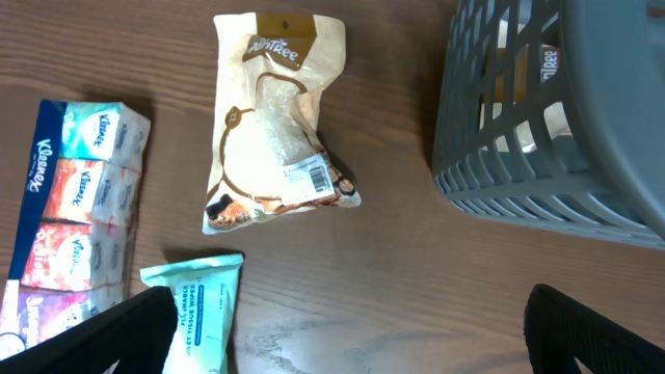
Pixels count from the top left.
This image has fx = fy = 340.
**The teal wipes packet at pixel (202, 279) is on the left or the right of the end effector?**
Should be left.

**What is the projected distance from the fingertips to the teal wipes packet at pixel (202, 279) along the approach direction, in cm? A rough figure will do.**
16 cm from the fingertips.

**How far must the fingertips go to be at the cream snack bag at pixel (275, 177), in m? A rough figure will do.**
0.24 m.

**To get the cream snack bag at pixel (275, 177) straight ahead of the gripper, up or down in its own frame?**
It's down.

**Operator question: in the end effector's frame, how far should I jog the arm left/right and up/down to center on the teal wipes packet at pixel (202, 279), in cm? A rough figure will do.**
It's 12 cm left and 13 cm down.

